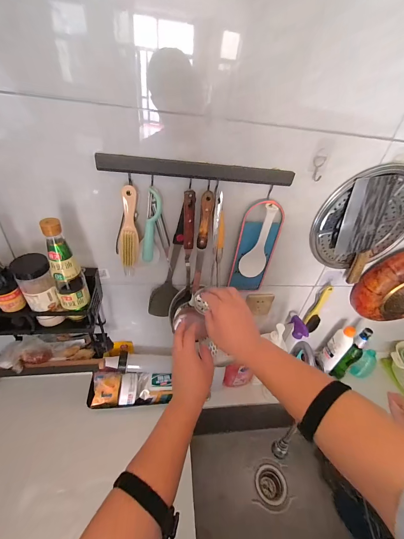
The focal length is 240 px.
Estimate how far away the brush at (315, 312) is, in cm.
76.8
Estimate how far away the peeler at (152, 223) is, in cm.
50.9
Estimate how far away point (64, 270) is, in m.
0.47
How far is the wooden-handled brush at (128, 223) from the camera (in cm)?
50.2
